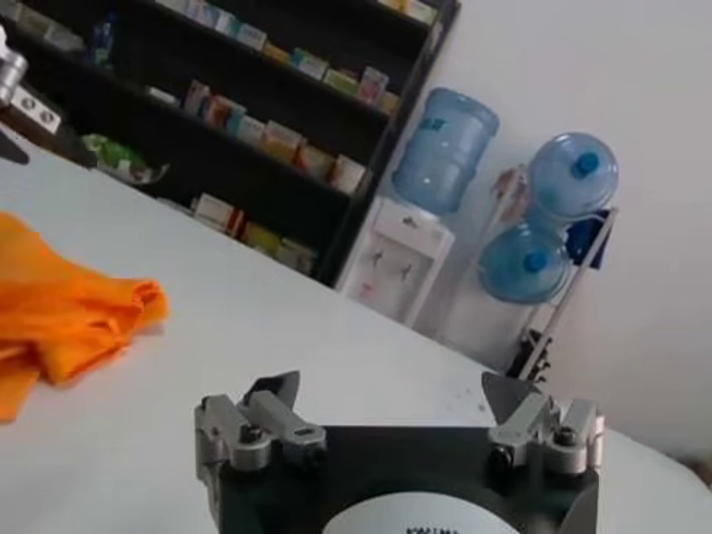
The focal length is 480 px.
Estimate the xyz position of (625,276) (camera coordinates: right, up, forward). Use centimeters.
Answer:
(108.3, -3.8, 186.6)

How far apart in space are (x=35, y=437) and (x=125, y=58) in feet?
7.191

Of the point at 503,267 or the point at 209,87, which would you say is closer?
the point at 503,267

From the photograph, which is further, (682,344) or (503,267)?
(682,344)

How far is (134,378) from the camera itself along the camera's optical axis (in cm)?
32.3

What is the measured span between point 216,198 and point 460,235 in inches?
41.16

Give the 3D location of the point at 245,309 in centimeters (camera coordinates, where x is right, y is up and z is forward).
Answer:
(-11.5, -4.5, 50.2)

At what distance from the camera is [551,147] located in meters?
1.495

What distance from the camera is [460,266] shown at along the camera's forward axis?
194.5 cm

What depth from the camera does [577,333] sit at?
194.8cm

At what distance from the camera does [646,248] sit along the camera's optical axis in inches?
72.03

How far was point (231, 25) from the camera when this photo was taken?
177.1 centimetres

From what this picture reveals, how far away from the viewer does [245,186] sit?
2.027 meters

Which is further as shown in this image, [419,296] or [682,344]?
[682,344]

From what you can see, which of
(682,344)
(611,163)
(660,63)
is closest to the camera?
(611,163)

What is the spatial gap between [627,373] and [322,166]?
1527 millimetres

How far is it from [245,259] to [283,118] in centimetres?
144.1

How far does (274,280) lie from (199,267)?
0.342 ft

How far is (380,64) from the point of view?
1.843 metres

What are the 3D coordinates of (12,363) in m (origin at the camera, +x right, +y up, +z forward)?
(-0.202, -0.057, 0.282)

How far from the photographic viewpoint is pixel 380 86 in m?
1.740

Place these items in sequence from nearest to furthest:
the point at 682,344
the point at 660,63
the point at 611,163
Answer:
the point at 611,163
the point at 660,63
the point at 682,344

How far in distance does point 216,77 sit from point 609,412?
2.182 metres
